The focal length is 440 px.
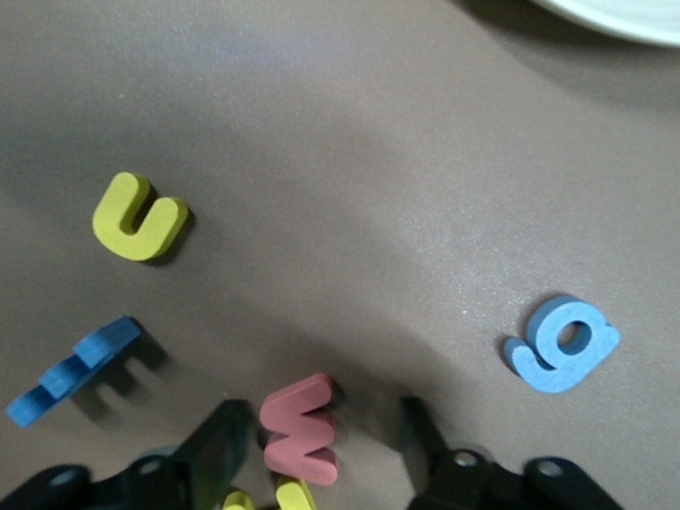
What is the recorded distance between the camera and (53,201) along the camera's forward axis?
0.481 ft

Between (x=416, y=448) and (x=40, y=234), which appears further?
(x=40, y=234)

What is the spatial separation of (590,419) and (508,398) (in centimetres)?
3.0

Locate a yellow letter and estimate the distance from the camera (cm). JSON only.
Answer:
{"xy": [295, 501], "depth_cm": 14.7}

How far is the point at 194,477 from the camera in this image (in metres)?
0.11

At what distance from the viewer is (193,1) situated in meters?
0.14

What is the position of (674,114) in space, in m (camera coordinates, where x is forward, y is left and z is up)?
(0.140, -0.110, 0.046)

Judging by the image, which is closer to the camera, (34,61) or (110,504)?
(110,504)

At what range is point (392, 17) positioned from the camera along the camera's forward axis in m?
0.14

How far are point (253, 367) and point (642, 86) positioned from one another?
0.520ft

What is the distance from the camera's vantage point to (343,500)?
6.10 inches

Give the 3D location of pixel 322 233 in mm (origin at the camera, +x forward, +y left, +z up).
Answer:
(146, 6, 7)

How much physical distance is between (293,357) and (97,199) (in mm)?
83

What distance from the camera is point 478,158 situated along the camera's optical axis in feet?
0.47

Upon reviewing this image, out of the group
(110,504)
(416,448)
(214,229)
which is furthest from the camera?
(214,229)

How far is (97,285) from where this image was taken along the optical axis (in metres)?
0.15

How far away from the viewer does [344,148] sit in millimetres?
143

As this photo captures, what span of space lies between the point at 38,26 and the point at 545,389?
20.0 centimetres
